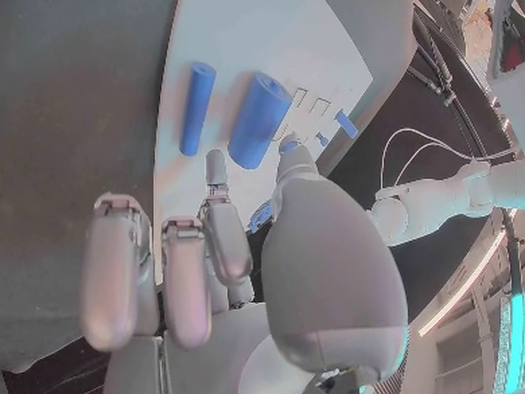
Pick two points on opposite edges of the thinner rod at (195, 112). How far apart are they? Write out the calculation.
True size ≈ 5.0 cm
Edges: (188, 155), (205, 63)
Apparent size = √((205 − 188)² + (155 − 63)²) = 94 px
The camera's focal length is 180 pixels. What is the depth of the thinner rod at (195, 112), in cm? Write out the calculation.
Depth = focal length × true size / apparent size = 180 × 5.0 / 94 = 9.6 cm
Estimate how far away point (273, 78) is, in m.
0.144
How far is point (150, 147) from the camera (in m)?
0.115
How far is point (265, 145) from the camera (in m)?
0.150
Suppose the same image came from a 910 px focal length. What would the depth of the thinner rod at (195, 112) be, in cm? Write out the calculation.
Depth = focal length × true size / apparent size = 910 × 5.0 / 94 = 48.4 cm
